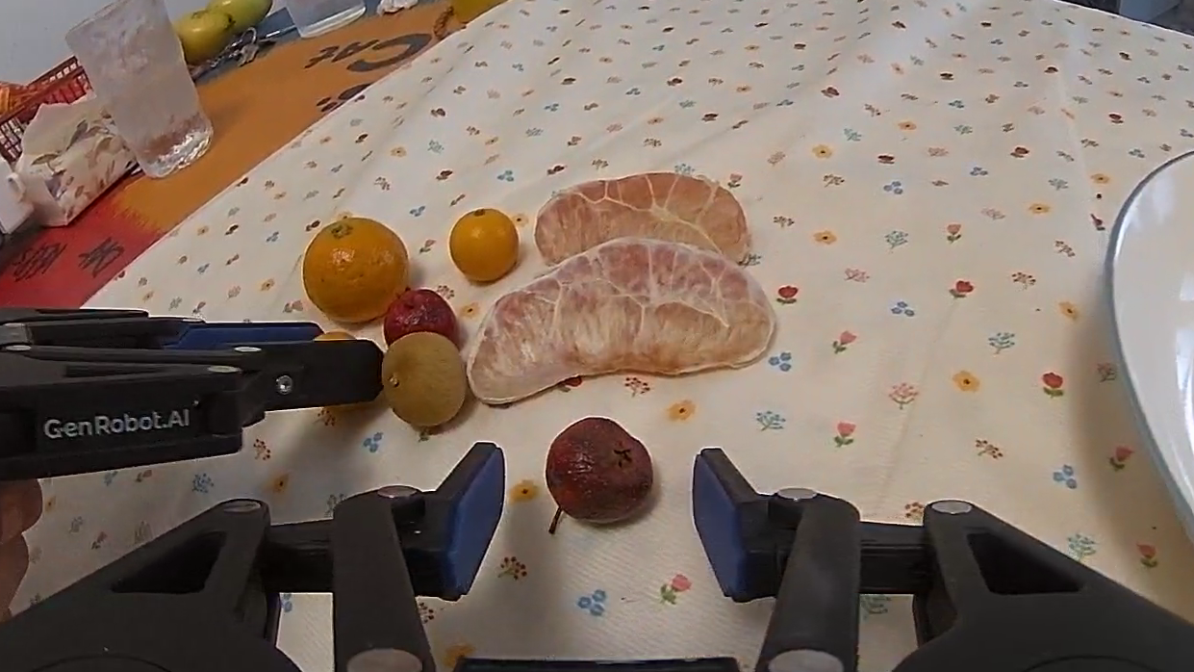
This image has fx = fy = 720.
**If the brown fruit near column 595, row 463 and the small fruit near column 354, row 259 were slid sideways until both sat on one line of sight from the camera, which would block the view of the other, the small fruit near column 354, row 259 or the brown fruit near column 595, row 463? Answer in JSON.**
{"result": "the brown fruit"}

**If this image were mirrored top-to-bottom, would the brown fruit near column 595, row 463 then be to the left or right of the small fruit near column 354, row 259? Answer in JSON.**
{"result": "right"}

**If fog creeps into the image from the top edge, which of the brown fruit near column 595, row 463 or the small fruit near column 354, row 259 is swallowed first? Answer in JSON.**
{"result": "the small fruit"}

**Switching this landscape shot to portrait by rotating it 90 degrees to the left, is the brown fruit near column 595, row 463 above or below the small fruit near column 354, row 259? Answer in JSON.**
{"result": "above"}

